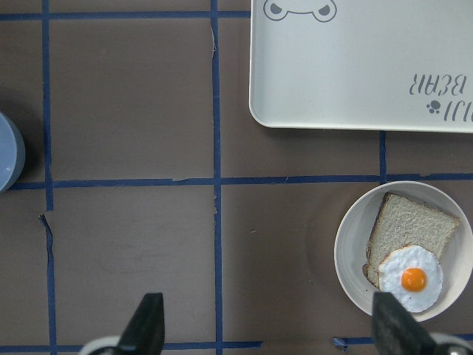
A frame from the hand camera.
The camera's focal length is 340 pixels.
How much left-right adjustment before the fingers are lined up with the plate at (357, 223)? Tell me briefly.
I'd say 15.8 centimeters to the right.
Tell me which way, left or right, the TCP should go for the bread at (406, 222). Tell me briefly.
Right, no doubt.
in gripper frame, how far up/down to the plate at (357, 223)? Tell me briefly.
Move the gripper 4.2 centimeters down.
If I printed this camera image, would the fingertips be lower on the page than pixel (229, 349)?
No.
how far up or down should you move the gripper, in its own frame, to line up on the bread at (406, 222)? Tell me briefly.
It's 3.7 centimeters down.
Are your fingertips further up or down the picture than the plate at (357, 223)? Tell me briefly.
In the picture, the fingertips appear further down.
